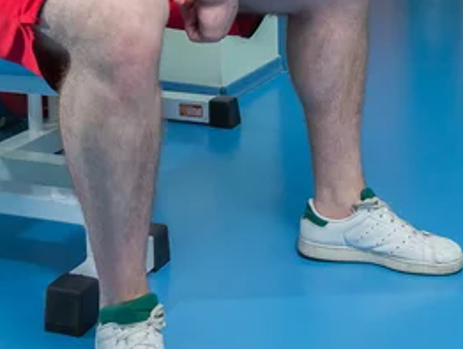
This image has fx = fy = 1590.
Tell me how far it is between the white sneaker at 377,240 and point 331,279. About 0.10 m
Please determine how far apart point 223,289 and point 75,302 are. About 0.27 m
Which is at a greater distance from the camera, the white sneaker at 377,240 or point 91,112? The white sneaker at 377,240
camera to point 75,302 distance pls About 2.50 m
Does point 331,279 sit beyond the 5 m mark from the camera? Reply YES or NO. NO
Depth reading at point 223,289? About 2.67 m
